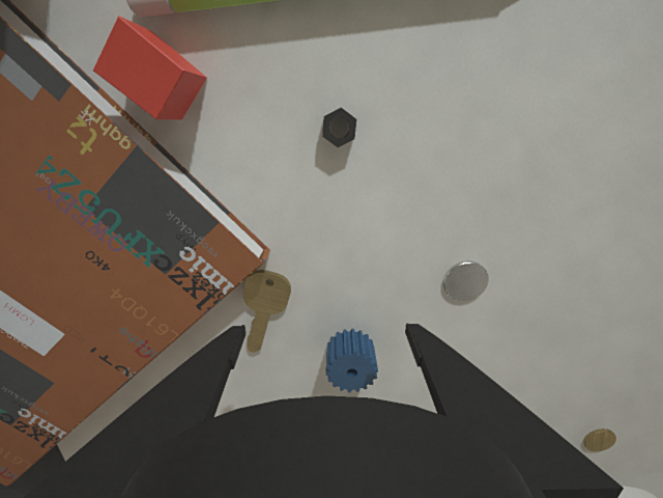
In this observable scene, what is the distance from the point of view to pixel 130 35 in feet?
0.329

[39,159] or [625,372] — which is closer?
[39,159]

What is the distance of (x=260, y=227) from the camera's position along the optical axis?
14.7 cm

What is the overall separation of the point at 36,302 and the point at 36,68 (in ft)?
0.326

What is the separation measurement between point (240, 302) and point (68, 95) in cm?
10.6

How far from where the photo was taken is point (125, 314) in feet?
0.483

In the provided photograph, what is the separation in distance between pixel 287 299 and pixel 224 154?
2.88 inches

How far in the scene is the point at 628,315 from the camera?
16.3 centimetres

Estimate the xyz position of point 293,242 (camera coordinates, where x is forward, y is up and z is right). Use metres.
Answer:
(0.149, 0.003, -0.018)

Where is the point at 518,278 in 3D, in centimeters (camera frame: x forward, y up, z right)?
(15.5, -1.4, 9.2)

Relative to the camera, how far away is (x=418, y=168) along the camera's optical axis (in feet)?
0.445

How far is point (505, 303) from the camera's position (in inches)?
6.34

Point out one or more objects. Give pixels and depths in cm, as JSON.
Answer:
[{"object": "nut", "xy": [352, 128], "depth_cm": 12.3}, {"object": "block", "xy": [148, 71], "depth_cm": 10.4}, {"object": "gear", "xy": [351, 356], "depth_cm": 15.2}, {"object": "key", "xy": [264, 302], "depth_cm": 15.8}, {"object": "coin", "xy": [465, 280], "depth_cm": 15.4}]

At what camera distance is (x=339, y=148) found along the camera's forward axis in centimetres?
13.3

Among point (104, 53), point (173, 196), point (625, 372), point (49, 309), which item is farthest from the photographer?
point (625, 372)

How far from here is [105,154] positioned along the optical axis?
11.9 cm

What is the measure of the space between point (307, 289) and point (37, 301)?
123 mm

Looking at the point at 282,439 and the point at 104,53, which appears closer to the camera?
the point at 282,439
